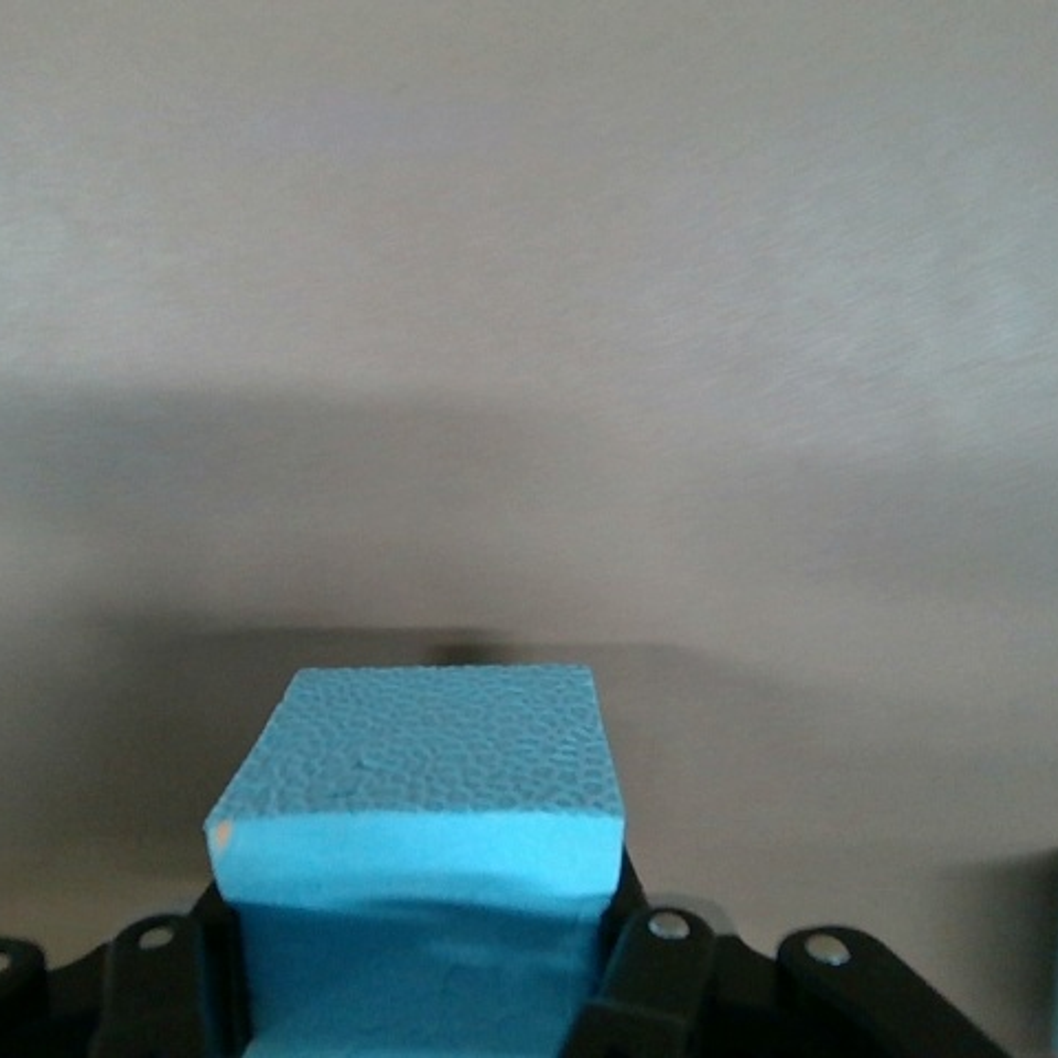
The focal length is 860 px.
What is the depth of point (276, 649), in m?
0.215
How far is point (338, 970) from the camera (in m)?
0.124
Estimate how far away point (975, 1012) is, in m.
0.221
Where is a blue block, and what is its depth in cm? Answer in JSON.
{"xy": [415, 832], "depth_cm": 11.9}
